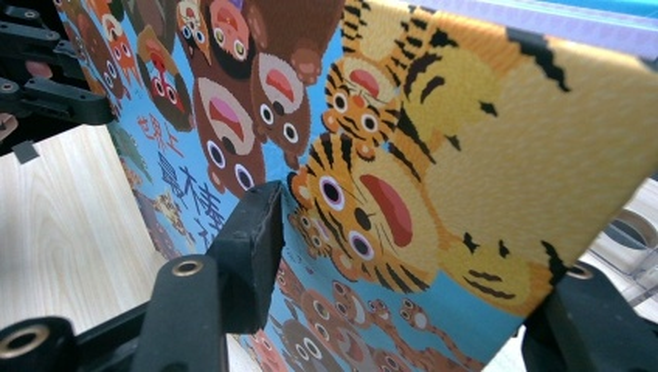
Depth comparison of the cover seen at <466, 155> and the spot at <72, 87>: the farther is the spot at <72, 87>.
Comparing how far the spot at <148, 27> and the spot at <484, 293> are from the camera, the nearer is the spot at <484, 293>.
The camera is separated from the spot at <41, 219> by 36.2 cm.
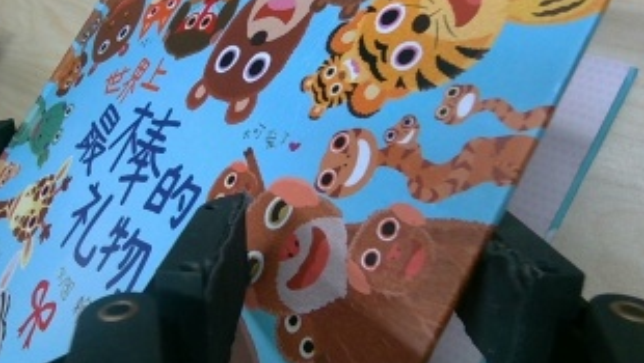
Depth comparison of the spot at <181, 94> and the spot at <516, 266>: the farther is the spot at <181, 94>.
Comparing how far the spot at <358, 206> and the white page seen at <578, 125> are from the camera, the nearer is the spot at <358, 206>.
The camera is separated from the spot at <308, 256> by 9.6 cm.
